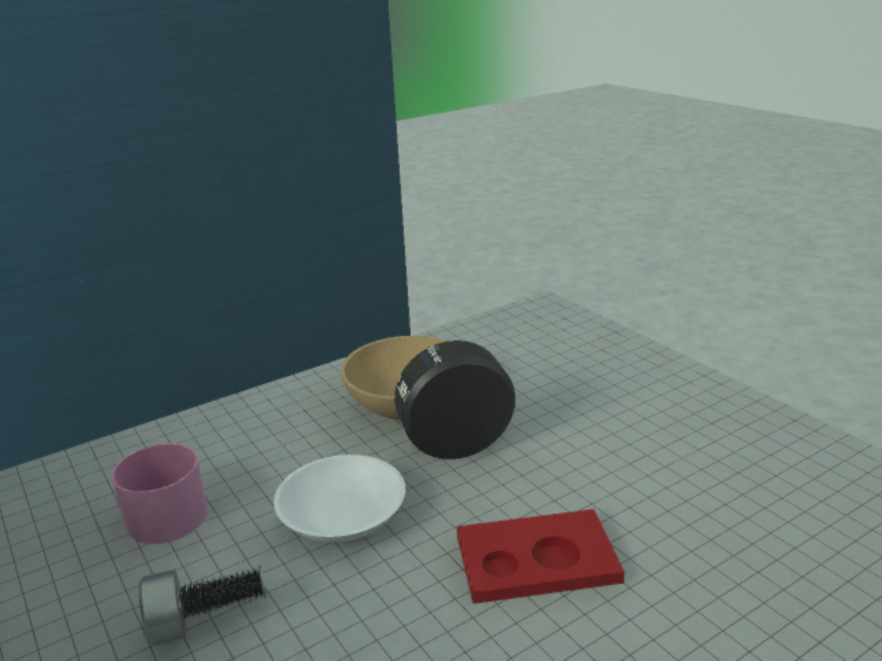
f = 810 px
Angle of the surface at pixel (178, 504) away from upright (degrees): 1
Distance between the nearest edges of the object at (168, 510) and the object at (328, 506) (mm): 51
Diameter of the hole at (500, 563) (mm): 22
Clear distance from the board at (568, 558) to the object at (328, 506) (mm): 39
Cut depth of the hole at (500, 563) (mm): 6
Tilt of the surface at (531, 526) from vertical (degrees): 90
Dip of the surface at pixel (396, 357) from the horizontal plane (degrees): 58
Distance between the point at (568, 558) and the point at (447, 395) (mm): 140
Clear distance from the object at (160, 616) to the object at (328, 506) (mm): 36
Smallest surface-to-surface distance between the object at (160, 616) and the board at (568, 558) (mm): 117
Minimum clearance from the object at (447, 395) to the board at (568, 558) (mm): 78
